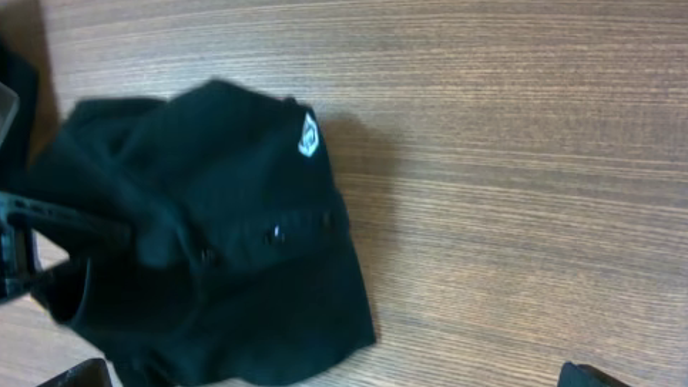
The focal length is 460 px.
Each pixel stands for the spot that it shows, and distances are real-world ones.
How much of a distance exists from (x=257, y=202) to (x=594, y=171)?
205mm

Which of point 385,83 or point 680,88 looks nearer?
point 680,88

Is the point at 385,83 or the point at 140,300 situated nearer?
the point at 140,300

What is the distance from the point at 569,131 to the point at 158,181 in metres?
0.25

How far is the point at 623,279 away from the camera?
0.886 feet

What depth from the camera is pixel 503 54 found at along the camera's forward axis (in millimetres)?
313

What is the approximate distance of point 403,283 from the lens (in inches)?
12.47

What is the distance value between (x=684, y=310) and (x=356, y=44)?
0.899 ft

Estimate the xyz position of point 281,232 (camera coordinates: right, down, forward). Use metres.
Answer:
(-0.035, 0.022, 0.260)

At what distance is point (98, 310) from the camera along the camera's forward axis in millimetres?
257

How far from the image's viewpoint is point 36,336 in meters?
0.44

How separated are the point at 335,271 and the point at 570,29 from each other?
218 mm

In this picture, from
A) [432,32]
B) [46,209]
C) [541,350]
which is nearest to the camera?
[46,209]

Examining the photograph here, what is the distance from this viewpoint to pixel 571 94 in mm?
294

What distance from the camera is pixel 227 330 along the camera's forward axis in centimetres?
28.2

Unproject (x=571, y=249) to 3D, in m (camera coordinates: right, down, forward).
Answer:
(0.141, 0.035, 0.282)

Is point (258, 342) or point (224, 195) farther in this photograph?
point (258, 342)

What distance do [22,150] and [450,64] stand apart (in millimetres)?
430

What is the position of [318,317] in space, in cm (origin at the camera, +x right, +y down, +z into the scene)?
(-1.7, 8.3, 30.3)

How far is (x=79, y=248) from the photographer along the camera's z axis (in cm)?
27.0

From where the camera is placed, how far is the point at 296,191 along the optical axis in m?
0.27

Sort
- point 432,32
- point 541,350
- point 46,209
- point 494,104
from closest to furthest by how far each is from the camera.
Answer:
1. point 46,209
2. point 541,350
3. point 494,104
4. point 432,32

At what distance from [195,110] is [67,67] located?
11.88 inches
